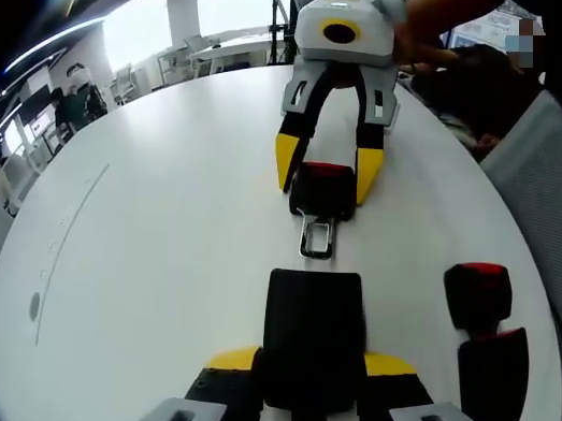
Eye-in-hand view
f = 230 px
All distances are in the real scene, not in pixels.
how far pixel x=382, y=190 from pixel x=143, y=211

23.6 centimeters

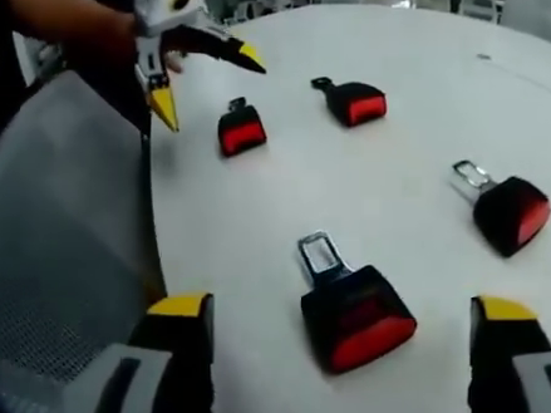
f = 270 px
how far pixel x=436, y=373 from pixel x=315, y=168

18.9 centimeters

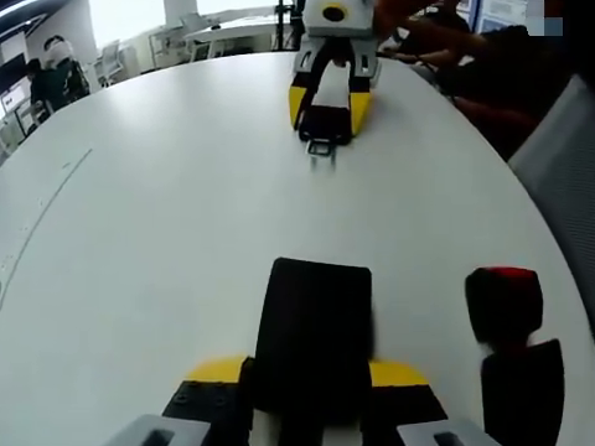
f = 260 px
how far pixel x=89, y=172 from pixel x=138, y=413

27.8 centimeters

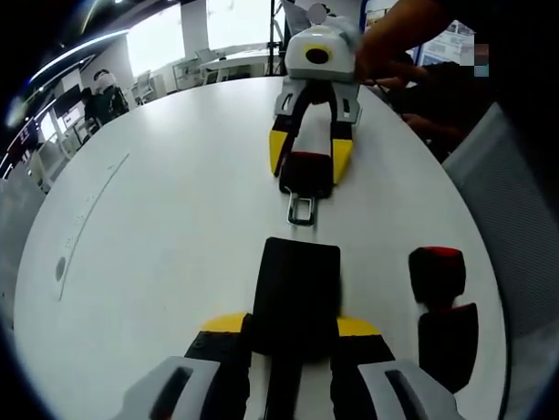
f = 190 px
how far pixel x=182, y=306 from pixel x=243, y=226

8.7 centimeters

